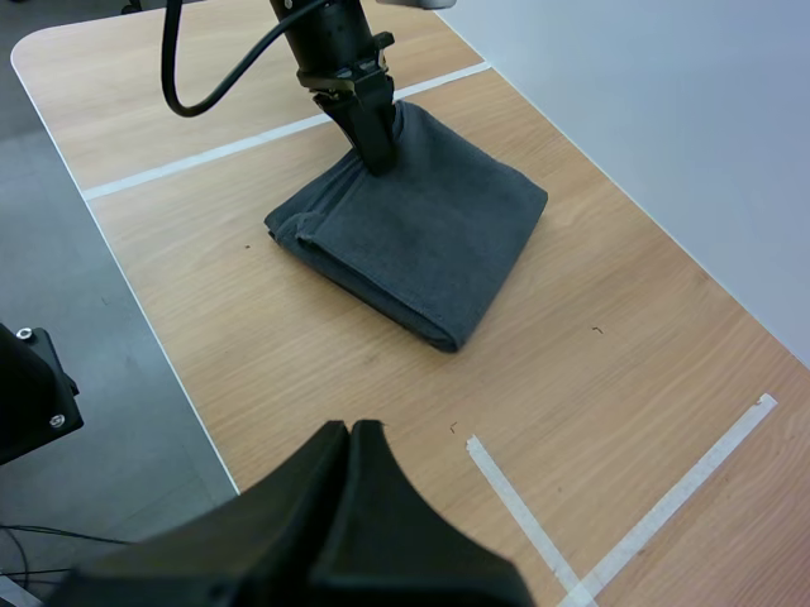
Input: is the grey cloth at x=423, y=239 over 22cm wide
Output: no
